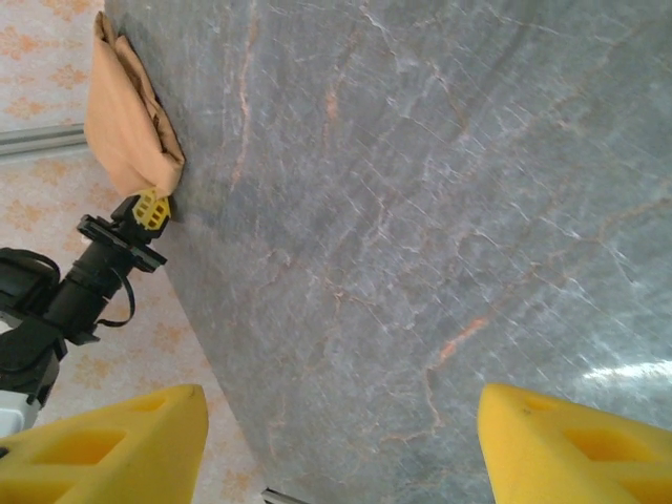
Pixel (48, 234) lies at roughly 68.4 cm from the camera.
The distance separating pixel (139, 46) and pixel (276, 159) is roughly 27.9 cm.
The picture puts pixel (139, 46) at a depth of 47.6 cm.
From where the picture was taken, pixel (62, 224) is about 70.0 cm away.
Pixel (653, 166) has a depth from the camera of 15.6 cm.
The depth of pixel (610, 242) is 17.5 cm.
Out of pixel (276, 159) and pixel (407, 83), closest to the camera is pixel (407, 83).
